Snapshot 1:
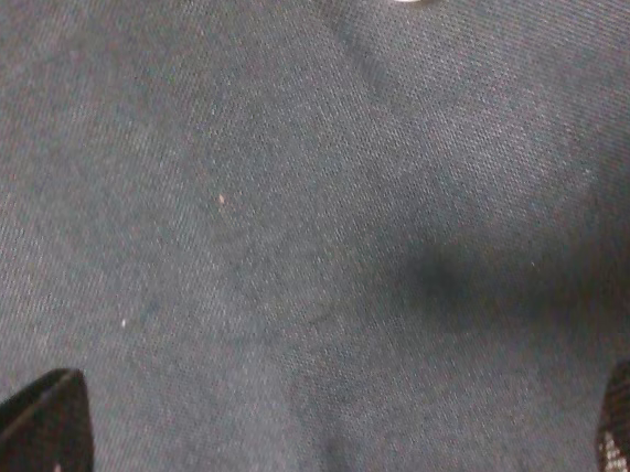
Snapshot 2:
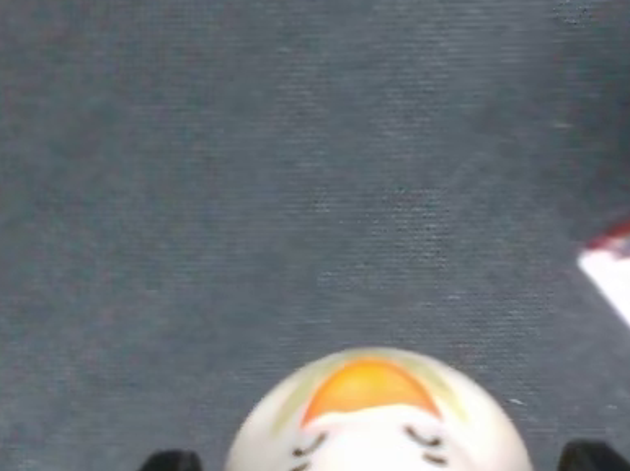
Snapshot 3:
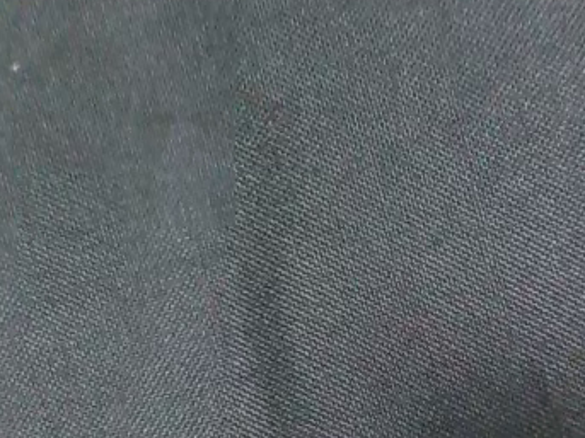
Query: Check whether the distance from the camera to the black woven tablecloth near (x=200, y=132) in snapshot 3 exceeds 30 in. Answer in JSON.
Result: {"result": false}
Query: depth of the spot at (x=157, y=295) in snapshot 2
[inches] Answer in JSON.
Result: {"result_in": 12.7}
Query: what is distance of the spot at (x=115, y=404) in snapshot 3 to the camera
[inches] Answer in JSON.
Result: {"result_in": 13.2}
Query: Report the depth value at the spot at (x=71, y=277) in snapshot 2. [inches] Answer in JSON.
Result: {"result_in": 12.7}
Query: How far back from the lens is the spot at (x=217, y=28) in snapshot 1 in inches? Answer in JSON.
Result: {"result_in": 10.7}
